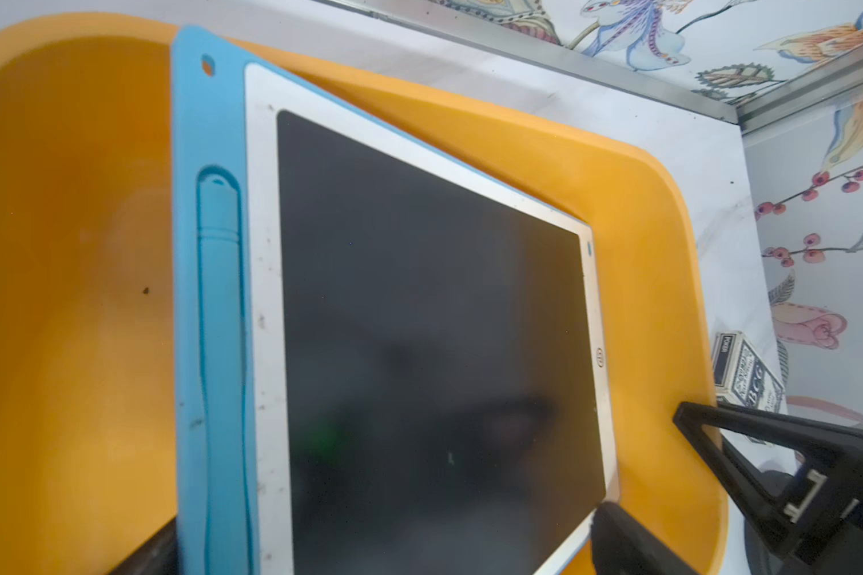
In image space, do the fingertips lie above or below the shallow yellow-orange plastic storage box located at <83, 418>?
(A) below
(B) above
(A)
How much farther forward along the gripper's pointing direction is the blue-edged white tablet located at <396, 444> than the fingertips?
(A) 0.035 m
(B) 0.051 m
(A)
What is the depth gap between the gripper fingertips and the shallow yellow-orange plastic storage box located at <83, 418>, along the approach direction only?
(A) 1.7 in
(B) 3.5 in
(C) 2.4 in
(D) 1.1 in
(C)
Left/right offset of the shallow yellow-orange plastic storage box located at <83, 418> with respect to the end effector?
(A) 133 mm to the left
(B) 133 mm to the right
(A)
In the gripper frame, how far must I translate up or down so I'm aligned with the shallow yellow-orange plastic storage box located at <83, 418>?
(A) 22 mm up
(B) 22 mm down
(B)
